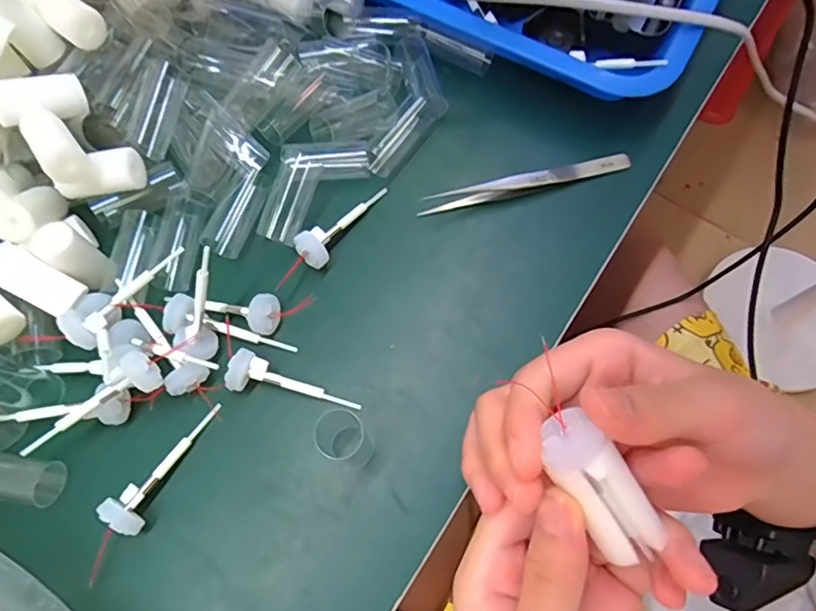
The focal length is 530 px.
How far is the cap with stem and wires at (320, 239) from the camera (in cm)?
29.4
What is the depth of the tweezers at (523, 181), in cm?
31.1
